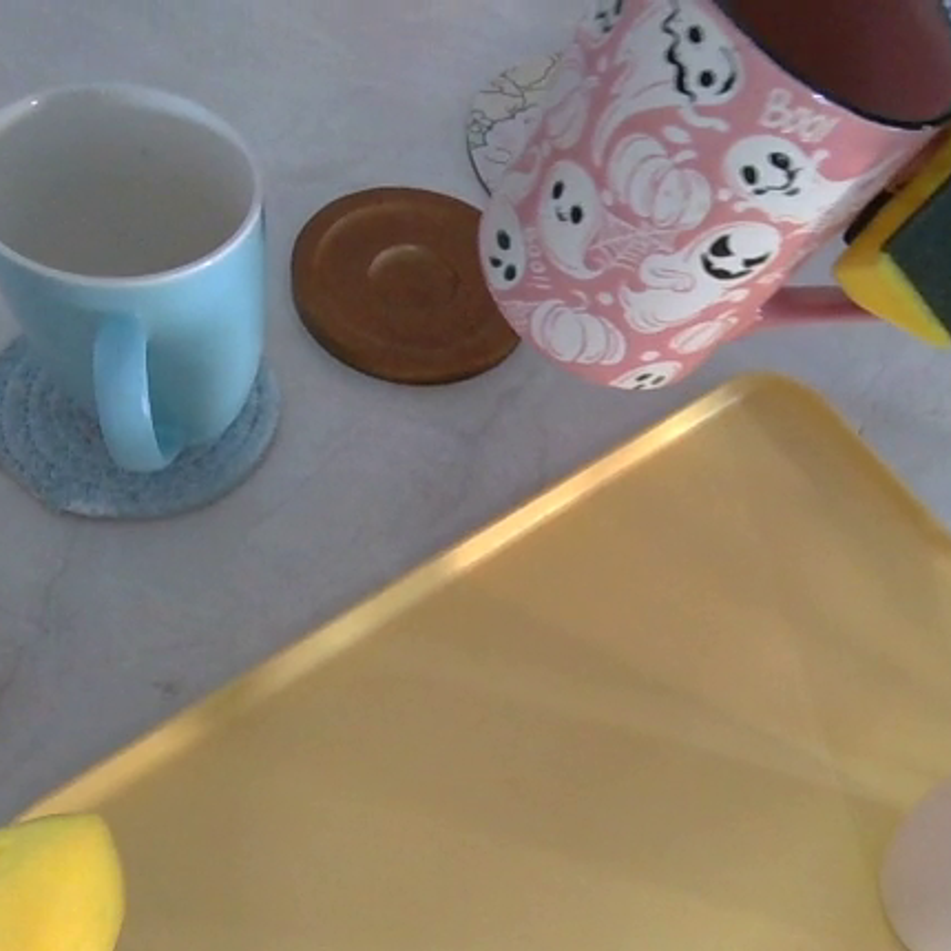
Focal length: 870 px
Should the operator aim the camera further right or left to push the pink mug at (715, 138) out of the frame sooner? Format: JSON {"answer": "left"}
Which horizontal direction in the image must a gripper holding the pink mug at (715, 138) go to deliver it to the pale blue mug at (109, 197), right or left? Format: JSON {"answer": "left"}
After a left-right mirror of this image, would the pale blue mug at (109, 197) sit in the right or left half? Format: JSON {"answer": "right"}
